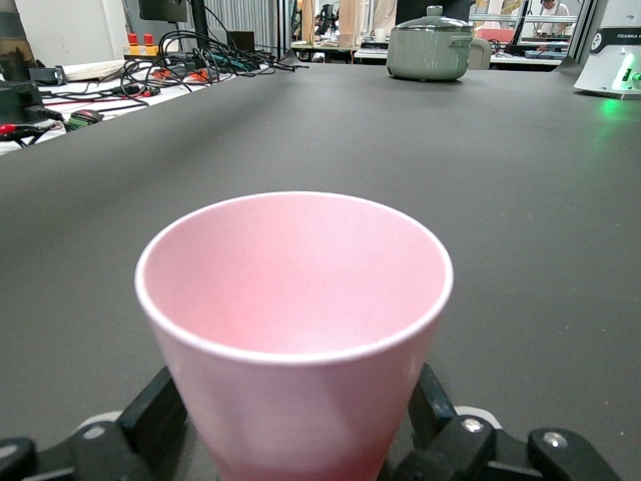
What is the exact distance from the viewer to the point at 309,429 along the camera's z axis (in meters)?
0.08

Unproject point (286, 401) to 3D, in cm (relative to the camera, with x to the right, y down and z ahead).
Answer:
(-0.7, 2.9, 7.3)

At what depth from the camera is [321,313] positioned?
14.3 cm

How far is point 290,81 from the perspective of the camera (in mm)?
1060

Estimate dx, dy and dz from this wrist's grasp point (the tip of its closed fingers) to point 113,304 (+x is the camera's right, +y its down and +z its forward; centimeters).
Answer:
(-10.1, -3.1, 4.1)

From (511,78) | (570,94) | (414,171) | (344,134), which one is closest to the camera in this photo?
(414,171)

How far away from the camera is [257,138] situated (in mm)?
517

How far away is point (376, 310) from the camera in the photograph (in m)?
0.13

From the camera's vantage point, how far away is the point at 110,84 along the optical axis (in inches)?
38.70

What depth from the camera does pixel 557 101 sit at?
87.4cm

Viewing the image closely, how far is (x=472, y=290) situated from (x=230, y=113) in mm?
554

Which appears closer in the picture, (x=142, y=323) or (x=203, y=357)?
(x=203, y=357)

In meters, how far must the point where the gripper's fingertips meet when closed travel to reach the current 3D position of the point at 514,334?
0.11

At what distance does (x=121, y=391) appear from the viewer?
15.7 cm

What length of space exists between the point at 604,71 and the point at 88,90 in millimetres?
1227

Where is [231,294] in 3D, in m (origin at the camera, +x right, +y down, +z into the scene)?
(-0.030, 0.016, 0.128)

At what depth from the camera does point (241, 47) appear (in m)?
1.50

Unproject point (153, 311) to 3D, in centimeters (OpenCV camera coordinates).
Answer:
(-3.3, 1.3, 7.6)

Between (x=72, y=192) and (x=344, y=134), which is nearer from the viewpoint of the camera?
(x=72, y=192)

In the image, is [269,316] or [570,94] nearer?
[269,316]

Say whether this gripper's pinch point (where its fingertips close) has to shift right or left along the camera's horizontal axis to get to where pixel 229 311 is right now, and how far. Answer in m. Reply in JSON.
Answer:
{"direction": "left", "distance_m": 0.021}

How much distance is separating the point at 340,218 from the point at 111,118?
2.025 ft

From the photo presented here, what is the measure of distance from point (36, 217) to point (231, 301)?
255mm

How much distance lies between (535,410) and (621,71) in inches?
42.85

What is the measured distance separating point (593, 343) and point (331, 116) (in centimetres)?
55.3

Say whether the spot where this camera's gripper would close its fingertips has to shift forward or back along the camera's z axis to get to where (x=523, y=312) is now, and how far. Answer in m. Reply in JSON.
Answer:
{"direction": "forward", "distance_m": 0.043}

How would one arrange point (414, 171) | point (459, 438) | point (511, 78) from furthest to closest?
point (511, 78) → point (414, 171) → point (459, 438)
